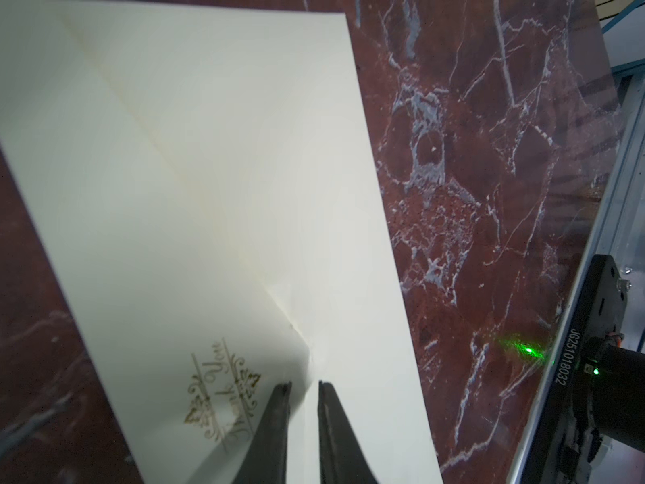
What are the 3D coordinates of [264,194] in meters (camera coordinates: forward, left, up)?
(0.092, 0.020, 0.015)

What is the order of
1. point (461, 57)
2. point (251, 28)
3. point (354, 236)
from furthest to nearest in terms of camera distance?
point (461, 57), point (354, 236), point (251, 28)

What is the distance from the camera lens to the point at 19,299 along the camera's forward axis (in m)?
0.060

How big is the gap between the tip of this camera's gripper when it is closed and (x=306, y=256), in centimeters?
4.6

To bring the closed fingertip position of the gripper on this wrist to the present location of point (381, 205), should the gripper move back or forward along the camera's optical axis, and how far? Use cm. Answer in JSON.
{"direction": "forward", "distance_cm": 2.6}

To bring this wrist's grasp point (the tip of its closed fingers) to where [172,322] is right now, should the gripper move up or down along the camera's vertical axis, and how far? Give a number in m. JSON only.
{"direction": "up", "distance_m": 0.028}

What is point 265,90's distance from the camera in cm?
9.1

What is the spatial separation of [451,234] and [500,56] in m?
0.109

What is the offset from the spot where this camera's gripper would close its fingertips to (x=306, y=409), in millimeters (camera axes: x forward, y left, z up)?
(7, -1, -9)

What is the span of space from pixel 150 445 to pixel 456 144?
17.6 cm

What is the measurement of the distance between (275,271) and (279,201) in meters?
0.023

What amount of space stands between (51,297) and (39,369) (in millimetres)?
17

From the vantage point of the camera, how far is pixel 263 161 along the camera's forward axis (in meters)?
0.091

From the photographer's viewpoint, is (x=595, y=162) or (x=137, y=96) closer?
(x=137, y=96)

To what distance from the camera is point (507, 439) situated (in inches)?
7.60

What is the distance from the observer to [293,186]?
9.8 centimetres

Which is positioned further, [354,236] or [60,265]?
[354,236]

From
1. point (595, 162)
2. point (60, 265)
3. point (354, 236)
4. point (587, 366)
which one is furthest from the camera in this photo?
point (595, 162)

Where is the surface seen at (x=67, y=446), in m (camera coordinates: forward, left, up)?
(0.065, 0.066, -0.050)

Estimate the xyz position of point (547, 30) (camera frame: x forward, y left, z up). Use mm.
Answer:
(203, -157, 140)

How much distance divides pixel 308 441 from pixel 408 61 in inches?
6.20

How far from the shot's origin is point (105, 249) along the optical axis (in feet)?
0.223

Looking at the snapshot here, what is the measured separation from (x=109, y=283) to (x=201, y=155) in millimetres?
42

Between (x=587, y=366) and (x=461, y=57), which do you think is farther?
(x=587, y=366)

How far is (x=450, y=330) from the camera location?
15.4 cm

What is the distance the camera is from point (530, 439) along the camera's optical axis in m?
0.209

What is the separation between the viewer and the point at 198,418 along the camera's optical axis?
8.2 centimetres
